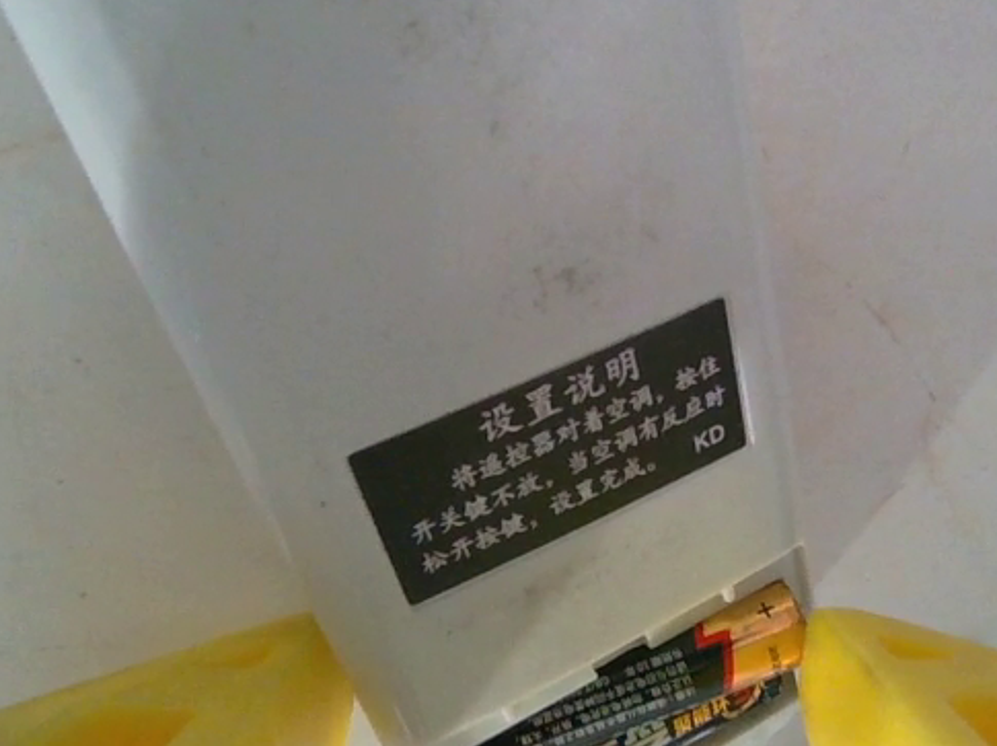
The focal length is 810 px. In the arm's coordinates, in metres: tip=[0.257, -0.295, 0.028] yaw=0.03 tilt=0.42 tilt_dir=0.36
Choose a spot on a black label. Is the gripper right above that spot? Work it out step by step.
Black label: pixel (510, 473)
Going straight down, the gripper lands at: (573, 650)
Gap right in the picture ≈ -0.009 m
Gap up in the picture ≈ 0.028 m
Picture right, in the arm's axes = (cos(yaw), sin(yaw)) = (cos(0.03), sin(0.03)) = (1.000, 0.030)
Picture up, in the arm's axes = (-sin(yaw), cos(yaw)) = (-0.030, 1.000)
Move = gap right · picture right + gap up · picture up = -0.009 · (1.000, 0.030) + 0.028 · (-0.030, 1.000) = (-0.010, 0.028) m
Goal = tip + move = (0.257, -0.295) + (-0.010, 0.028) = (0.247, -0.267) m
Distance to move = √((-0.010)² + 0.028²) = 0.030 m
Lined up (within 0.02 m)? 0.030 ≥ 0.02, so no
